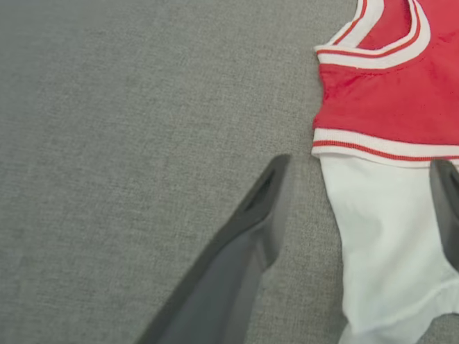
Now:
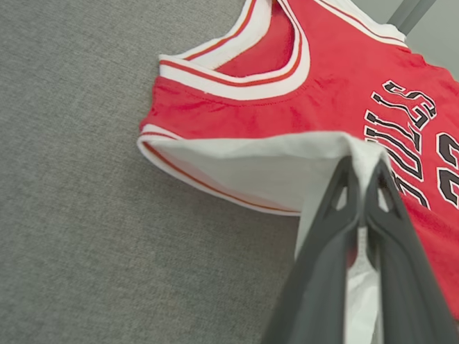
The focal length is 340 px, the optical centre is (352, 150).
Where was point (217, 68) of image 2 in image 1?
[358, 45]
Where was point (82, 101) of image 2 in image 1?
[278, 96]
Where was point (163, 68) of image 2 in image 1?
[321, 56]
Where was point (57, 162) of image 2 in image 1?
[280, 143]
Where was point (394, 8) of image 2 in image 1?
out of view
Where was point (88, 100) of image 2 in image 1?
[282, 95]
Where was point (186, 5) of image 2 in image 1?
[316, 4]
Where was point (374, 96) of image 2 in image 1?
out of view
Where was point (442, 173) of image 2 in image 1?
out of view
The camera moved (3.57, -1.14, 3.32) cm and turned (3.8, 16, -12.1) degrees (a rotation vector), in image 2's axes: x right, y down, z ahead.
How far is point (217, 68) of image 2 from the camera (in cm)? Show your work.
Match in image 1: (358, 45)
Lens distortion: small
Corrected for the turn = (358, 45) rotated by (-3.8, -16, 12.1) degrees = (283, 60)
Parallax in x = 283 - 217 = 66 px
Pixels from centre = 283 - 352 = -69 px
Depth = (focal length * move right - pixels from centre * move ahead) / parallax = (340 * 3.57 - (-69) * 3.32) / 66 = (1213.8 - (-229.08)) / 66 = 1442.88 / 66 = 21.9 cm
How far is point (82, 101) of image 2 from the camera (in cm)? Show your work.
Match in image 1: (278, 96)
Lens distortion: too large to triangulate
Estimated depth: about 16.1 cm
